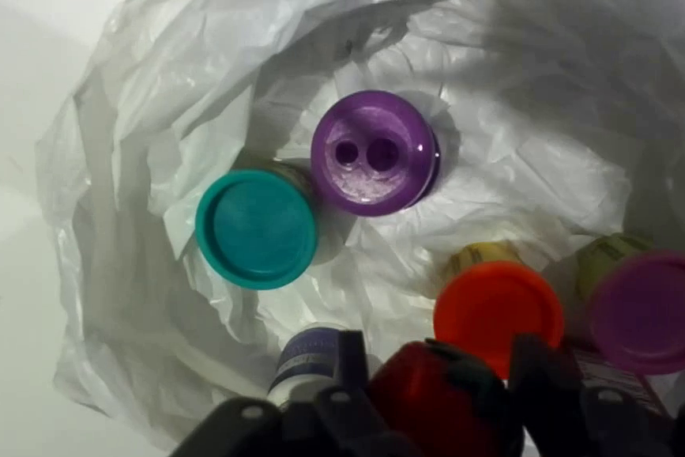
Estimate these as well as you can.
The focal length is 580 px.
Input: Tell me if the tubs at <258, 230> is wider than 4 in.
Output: no
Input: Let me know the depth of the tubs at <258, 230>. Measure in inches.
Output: about 9.4 in
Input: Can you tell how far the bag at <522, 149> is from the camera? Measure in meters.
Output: about 0.249 m
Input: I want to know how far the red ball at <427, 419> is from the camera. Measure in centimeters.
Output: about 14.4 cm
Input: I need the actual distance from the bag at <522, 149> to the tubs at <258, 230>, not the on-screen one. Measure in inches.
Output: about 4.7 in
